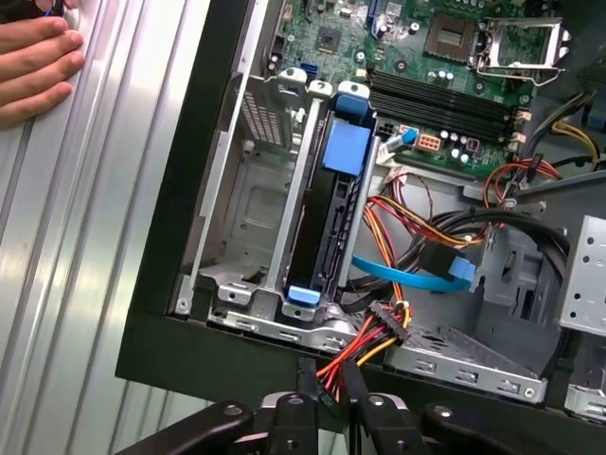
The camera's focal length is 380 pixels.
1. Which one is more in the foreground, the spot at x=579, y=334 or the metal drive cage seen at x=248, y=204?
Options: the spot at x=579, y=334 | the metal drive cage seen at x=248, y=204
the spot at x=579, y=334
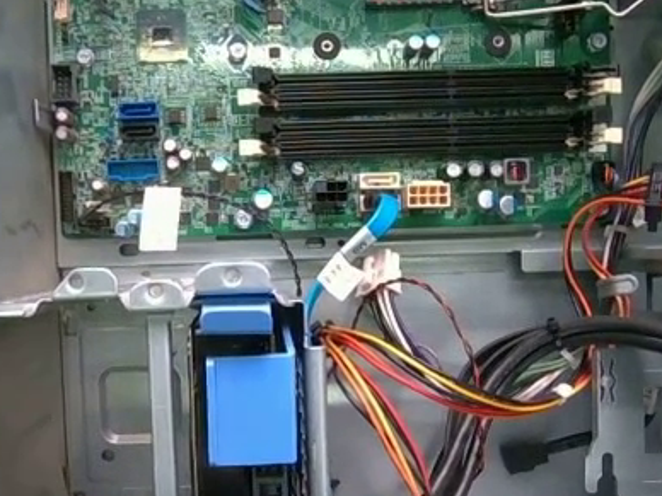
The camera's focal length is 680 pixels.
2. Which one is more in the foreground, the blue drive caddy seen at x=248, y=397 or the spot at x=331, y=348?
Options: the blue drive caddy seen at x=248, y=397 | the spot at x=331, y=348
the blue drive caddy seen at x=248, y=397
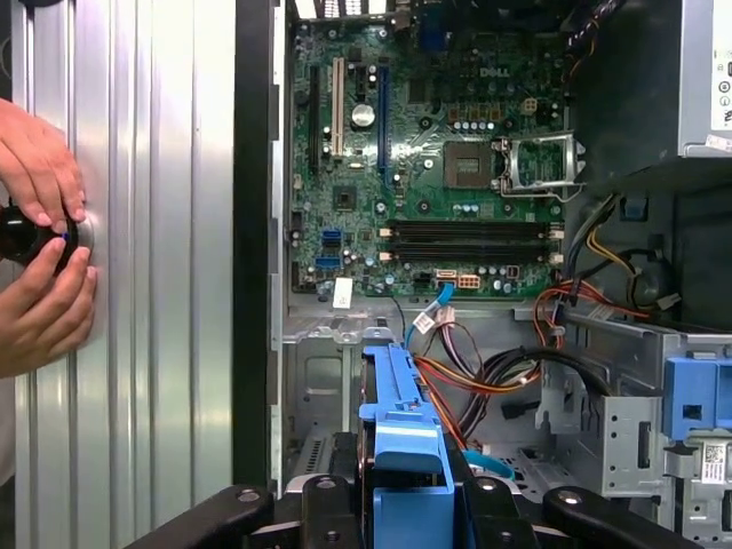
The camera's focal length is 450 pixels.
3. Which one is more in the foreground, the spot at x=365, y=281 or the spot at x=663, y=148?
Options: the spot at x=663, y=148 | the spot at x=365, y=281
the spot at x=663, y=148
